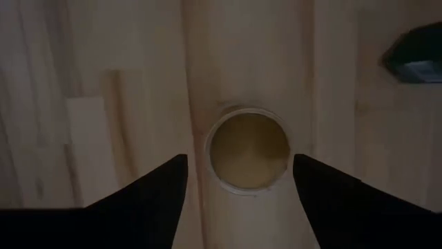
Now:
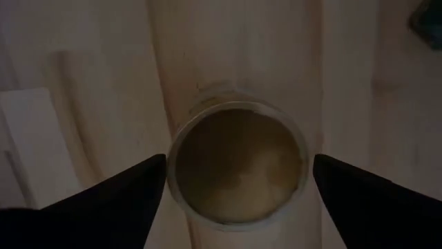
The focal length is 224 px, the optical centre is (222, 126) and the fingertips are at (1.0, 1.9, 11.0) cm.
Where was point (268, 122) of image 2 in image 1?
[269, 122]
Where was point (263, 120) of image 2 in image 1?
[266, 120]
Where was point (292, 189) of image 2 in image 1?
[283, 170]
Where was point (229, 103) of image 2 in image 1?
[243, 109]
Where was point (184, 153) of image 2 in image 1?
[215, 141]
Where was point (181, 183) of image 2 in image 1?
[213, 162]
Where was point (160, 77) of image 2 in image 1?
[189, 92]
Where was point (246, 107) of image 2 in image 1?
[256, 112]
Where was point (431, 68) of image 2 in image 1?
[401, 96]
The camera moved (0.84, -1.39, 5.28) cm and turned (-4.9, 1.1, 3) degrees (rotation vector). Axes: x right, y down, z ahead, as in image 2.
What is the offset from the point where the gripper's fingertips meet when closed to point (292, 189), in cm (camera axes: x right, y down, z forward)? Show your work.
In image 1: (283, 170)
Lens distortion: small
Corrected for the turn = (283, 170) rotated by (4.9, -1.1, -3) degrees = (279, 147)
Shift in y = 147 - 189 = -42 px
Pixels from centre = 147 - 126 = 21 px
Depth = (focal length * move down - pixels from centre * move ahead) / shift = (224 * (-1.39) - 21 * 5.28) / (-42) = (-311.36 - 110.88) / (-42) = -422.24 / (-42) = 10.1 cm
Right of the camera = (x - centre x) * depth / focal length = (292 - 222) * 10.1 / 224 = 3.2 cm
Down from the camera = (y - centre y) * depth / focal length = (189 - 126) * 10.1 / 224 = 2.8 cm
Offset = (right, down, depth) - fingertips = (3.2, 2.8, 10.1) - (1.0, 1.9, 11.0) = (2.2, 0.9, -0.9) cm
Between the fingers? maybe
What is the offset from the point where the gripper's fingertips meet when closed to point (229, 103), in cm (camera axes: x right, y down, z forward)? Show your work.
In image 1: (243, 109)
Lens distortion: small
Corrected for the turn = (243, 109) rotated by (4.9, -1.1, -3) degrees = (237, 89)
Shift in y = 89 - 103 = -14 px
Pixels from centre = 89 - 126 = -37 px
Depth = (focal length * move down - pixels from centre * move ahead) / shift = (224 * (-1.39) - (-37) * 5.28) / (-14) = (-311.36 - (-195.36)) / (-14) = -116 / (-14) = 8.3 cm
Right of the camera = (x - centre x) * depth / focal length = (229 - 222) * 8.3 / 224 = 0.3 cm
Down from the camera = (y - centre y) * depth / focal length = (103 - 126) * 8.3 / 224 = -0.9 cm
Offset = (right, down, depth) - fingertips = (0.3, -0.9, 8.3) - (1.0, 1.9, 11.0) = (-0.7, -2.8, -2.7) cm
Between the fingers? no
